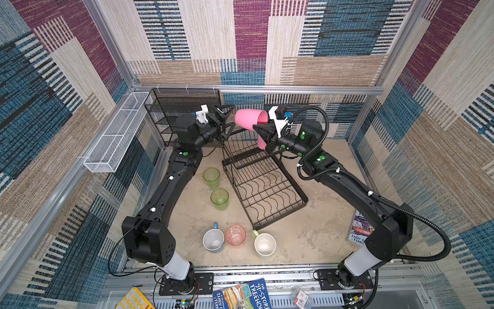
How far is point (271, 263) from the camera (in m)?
0.81
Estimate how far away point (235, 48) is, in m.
0.83
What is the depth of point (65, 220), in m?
0.60
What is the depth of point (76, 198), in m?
0.64
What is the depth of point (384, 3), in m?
0.73
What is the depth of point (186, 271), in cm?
64.7
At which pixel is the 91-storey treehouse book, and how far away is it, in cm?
(251, 294), 70.3 cm
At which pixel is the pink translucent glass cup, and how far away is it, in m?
(235, 234), 0.862 m
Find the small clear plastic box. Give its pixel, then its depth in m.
(300, 298), 0.699 m
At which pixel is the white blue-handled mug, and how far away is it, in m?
(213, 239), 0.829 m
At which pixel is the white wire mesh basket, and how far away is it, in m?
(111, 144), 0.751 m
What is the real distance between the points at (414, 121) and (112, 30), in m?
1.26
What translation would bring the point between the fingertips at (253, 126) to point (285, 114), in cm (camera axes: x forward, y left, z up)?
-11.1, -9.1, 1.4
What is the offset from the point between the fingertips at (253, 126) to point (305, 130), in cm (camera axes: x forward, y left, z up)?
-13.6, -13.8, -3.5
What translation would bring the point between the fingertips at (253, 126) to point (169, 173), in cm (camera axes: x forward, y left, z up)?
-14.0, 23.2, -15.5
